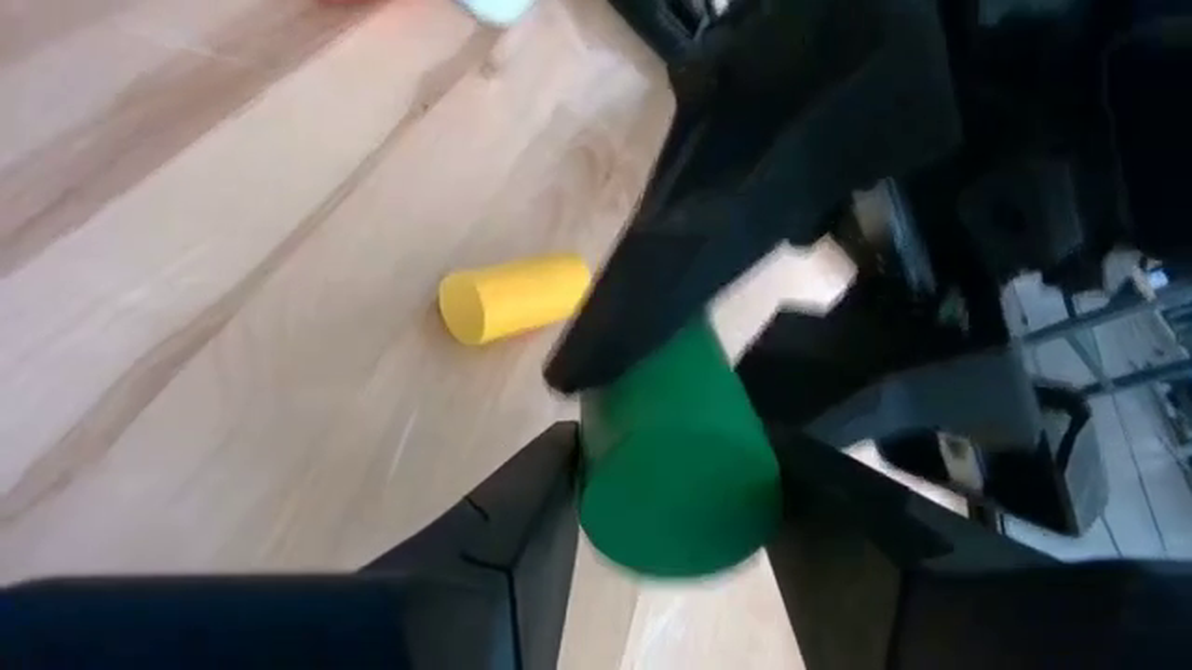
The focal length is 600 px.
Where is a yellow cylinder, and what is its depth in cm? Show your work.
Pixel: (507, 298)
Endpoints: (510, 264), (522, 330)
Size in the image = √((522 − 510)² + (330 − 264)²) = 67 px
True size ≈ 2.7 cm
Distance from the camera = focal length × true size / size in the image = 600 × 2.7 / 67 = 24.2 cm
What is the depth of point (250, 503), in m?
0.180
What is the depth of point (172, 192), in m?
0.197
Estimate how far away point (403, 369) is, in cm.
22.8
